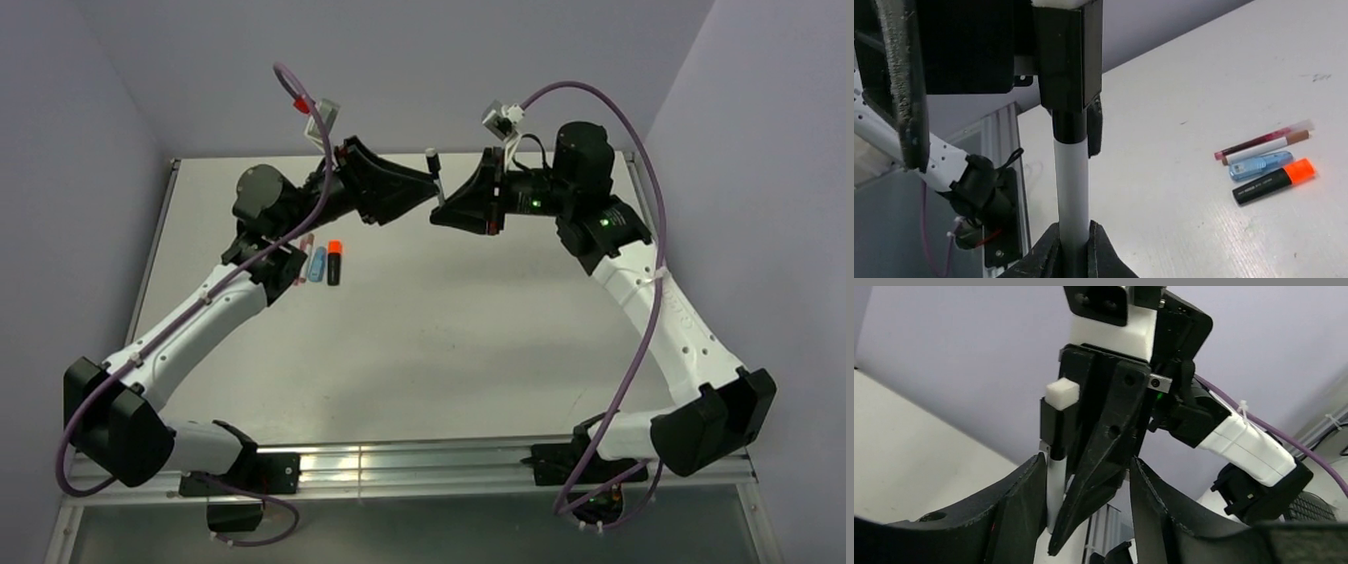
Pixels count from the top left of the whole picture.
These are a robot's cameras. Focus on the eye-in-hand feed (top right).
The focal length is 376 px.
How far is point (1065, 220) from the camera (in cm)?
11.1
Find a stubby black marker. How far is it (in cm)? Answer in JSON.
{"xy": [1266, 183], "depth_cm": 50.5}
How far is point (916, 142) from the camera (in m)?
0.09
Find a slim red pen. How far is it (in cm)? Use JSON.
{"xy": [1252, 143], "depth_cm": 55.7}
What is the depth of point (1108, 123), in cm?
70.8
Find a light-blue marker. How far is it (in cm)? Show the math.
Location: (1259, 165)
Edge pixels: (1229, 175), (1292, 154)
Apparent size = √((1292 − 1229)² + (175 − 154)²) = 66 px
True size ≈ 8.8 cm
Distance from the camera = focal length × true size ÷ apparent size = 376 × 8.8 ÷ 66 = 50.1 cm
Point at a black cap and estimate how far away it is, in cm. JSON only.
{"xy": [1069, 128], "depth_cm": 9.1}
